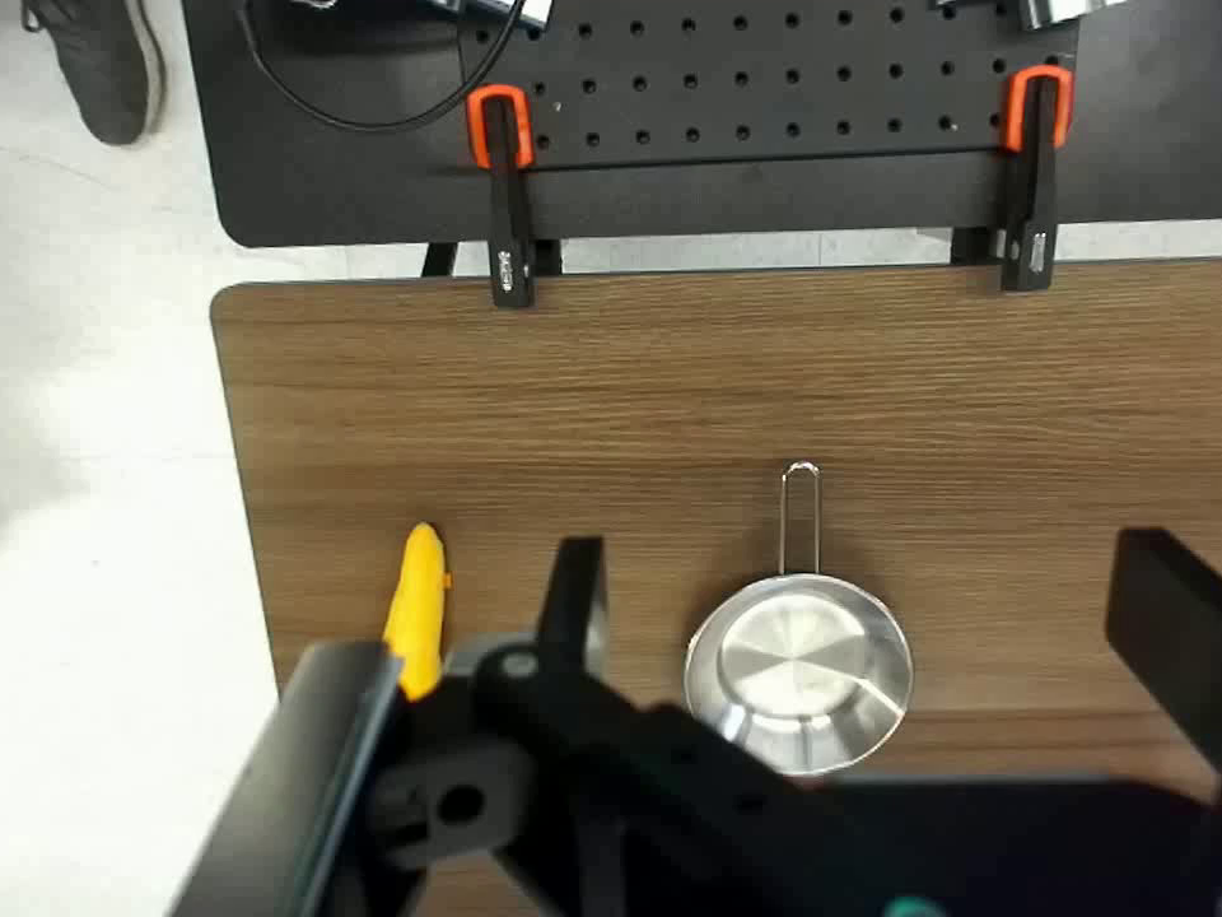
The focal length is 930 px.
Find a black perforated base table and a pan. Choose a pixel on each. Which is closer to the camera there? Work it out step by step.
Black perforated base table: pixel (764, 115), depth ≈ 45.2 cm
Pan: pixel (797, 657), depth ≈ 57.6 cm
Depths: 45.2 < 57.6
Closer to the camera: black perforated base table
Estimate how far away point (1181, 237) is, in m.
0.959
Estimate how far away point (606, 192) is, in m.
0.471
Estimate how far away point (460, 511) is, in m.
0.550
